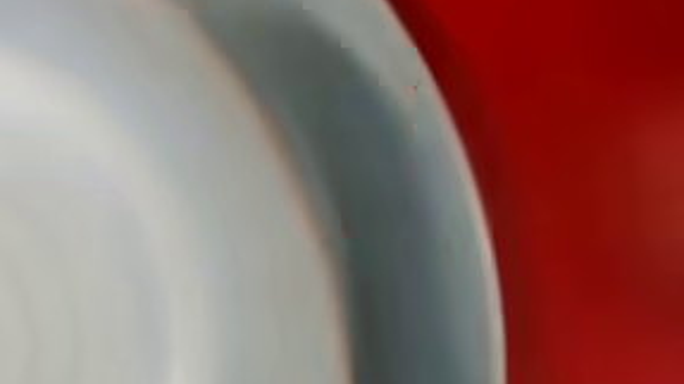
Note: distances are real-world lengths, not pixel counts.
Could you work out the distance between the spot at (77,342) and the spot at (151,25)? 5.0 centimetres
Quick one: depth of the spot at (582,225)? 13.7 centimetres
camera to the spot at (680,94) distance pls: 14.0 centimetres
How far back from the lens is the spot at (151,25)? 11.2 centimetres
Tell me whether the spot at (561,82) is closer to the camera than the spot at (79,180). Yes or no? no
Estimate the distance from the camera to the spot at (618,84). 13.8 centimetres
